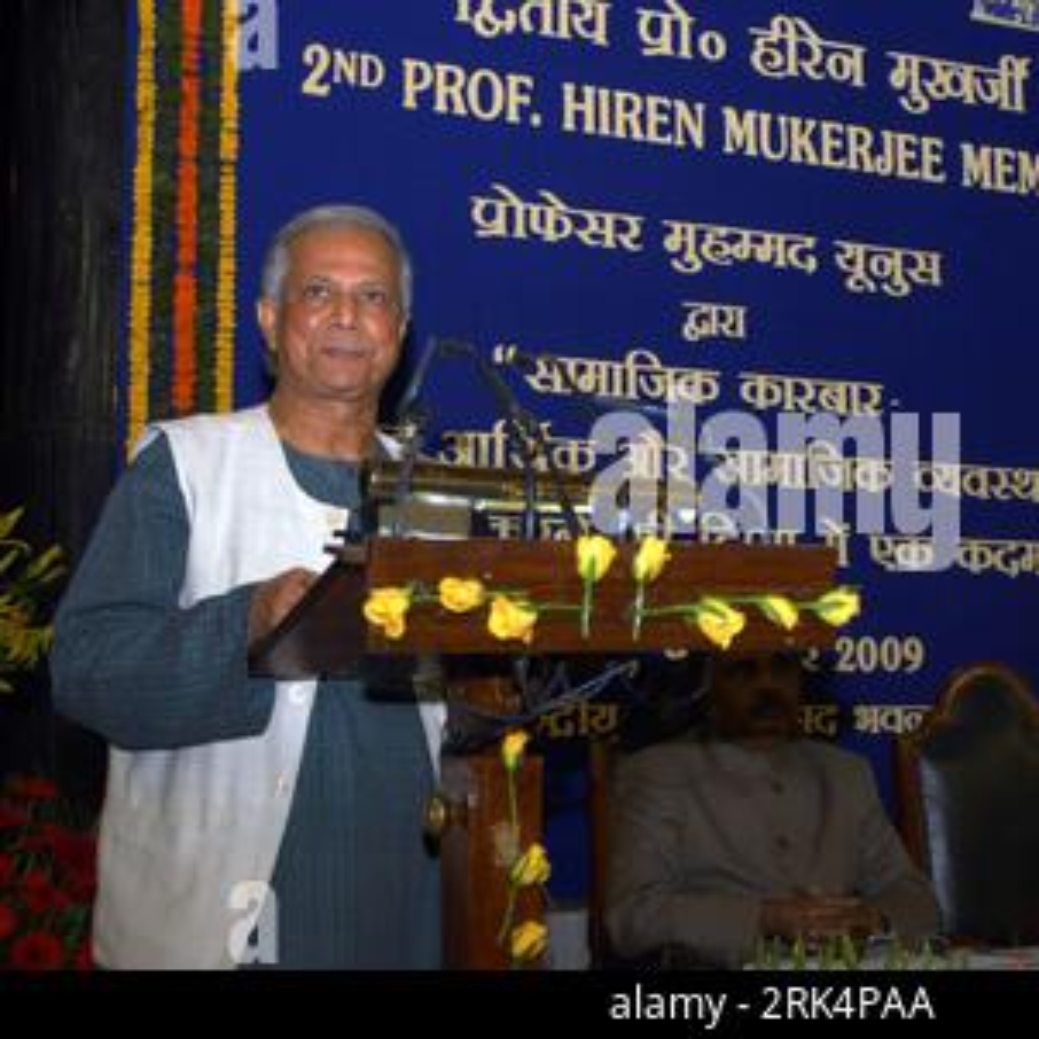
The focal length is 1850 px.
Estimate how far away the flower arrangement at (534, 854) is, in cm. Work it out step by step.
Endpoints: (525, 730), (523, 966)
True size ≈ 24.5 cm
Apparent size = sqrt((525 - 523)^2 + (966 - 730)^2) = 236 px
Depth = focal length * true size / apparent size = 1850 * 24.5 / 236 = 192.1 cm
